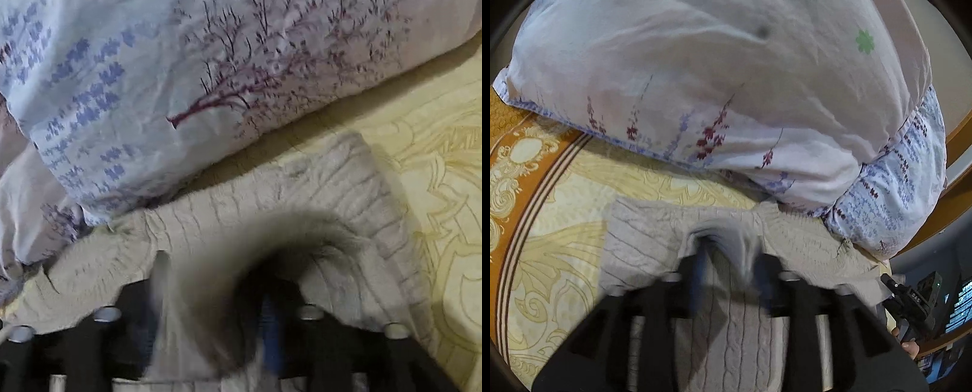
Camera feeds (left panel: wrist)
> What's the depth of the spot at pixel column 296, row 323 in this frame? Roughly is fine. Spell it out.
Seventy-six millimetres
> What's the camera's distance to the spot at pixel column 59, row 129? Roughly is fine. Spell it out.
One hundred sixty-seven millimetres
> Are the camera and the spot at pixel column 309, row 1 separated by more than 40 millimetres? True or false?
True
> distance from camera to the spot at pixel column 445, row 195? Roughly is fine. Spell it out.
One hundred twelve millimetres
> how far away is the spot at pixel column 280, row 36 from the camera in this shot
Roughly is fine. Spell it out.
One hundred sixteen millimetres
